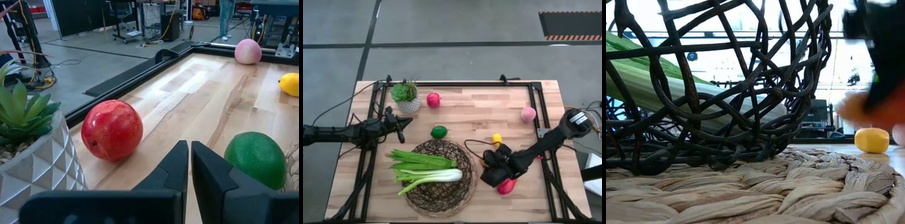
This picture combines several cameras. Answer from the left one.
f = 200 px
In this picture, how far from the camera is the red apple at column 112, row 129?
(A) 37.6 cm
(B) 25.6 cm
B
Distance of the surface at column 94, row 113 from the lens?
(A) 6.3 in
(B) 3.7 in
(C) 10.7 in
C
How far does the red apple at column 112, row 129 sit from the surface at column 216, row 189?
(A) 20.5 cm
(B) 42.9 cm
A
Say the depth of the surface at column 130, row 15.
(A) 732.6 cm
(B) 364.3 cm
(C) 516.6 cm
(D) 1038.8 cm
C
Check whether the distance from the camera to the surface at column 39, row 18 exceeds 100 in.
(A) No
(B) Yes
B
